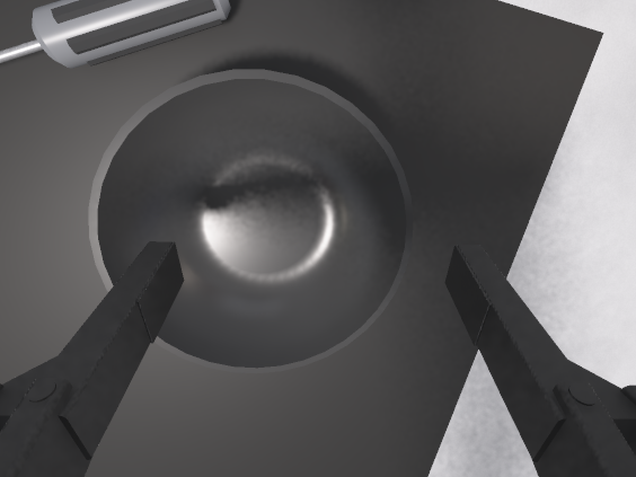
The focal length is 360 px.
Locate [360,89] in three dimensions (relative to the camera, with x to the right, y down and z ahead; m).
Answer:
(0.019, -0.066, 0.156)

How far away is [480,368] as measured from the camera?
21.9cm

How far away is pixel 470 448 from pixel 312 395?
4.72 inches

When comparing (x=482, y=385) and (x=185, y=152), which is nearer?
(x=185, y=152)

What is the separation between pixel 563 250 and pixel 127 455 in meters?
0.272

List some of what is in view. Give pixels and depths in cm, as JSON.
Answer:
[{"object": "bowl", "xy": [256, 217], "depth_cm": 16.6}, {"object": "screwdriver", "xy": [122, 16], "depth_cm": 12.0}]

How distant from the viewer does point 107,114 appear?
0.148m

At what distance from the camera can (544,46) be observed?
160 mm

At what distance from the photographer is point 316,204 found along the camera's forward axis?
0.549ft

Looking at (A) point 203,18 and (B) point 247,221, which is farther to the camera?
(B) point 247,221

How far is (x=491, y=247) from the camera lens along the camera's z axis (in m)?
0.191

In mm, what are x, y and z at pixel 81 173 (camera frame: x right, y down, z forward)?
(-102, -29, 154)

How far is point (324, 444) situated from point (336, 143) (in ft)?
0.603

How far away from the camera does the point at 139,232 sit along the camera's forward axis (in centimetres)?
14.8

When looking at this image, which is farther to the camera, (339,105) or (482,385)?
(482,385)

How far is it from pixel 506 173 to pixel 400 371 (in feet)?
0.409

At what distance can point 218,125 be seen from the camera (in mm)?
142

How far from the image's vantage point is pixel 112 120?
5.85 inches
